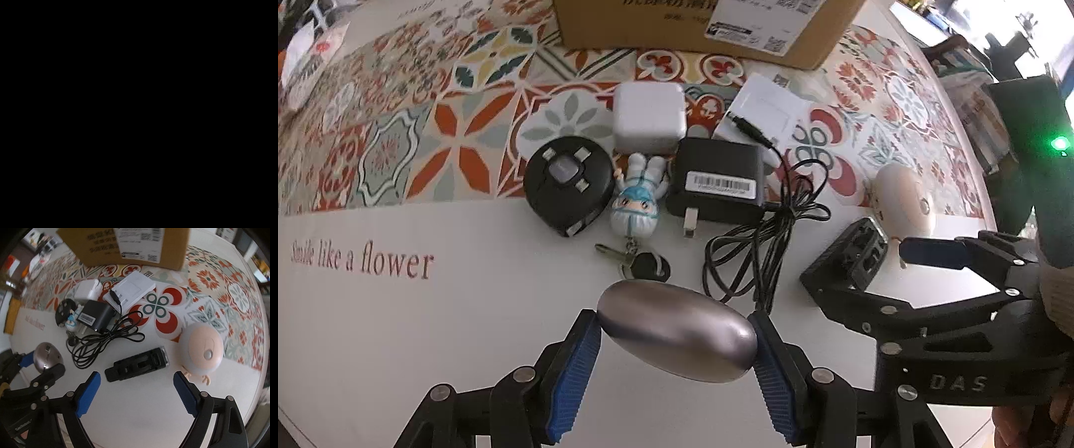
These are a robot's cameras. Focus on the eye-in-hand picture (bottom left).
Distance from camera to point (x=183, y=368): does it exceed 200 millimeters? no
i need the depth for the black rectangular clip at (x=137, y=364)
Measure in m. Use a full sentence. The black rectangular clip at (x=137, y=364) lies at roughly 0.106 meters from the camera.
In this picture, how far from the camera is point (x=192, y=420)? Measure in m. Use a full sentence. Looking through the camera, point (x=192, y=420) is about 0.122 meters away.
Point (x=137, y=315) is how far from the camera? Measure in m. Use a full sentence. The estimated depth of point (x=137, y=315) from the camera is 0.155 meters.
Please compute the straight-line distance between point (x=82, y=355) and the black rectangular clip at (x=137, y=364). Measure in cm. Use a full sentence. A string stretched from point (x=82, y=355) to the black rectangular clip at (x=137, y=364) would measure 8.9 centimeters.
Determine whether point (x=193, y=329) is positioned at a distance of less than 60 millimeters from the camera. no
